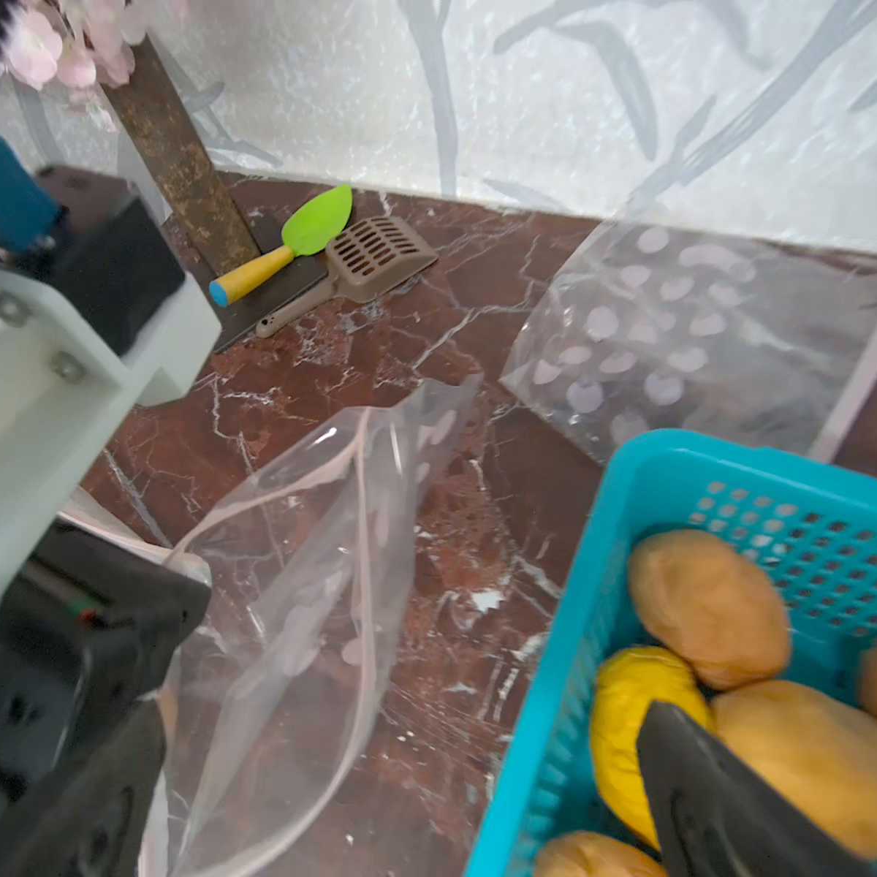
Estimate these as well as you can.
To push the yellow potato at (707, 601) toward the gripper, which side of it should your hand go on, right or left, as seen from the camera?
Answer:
Right.
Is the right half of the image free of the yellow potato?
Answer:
No.
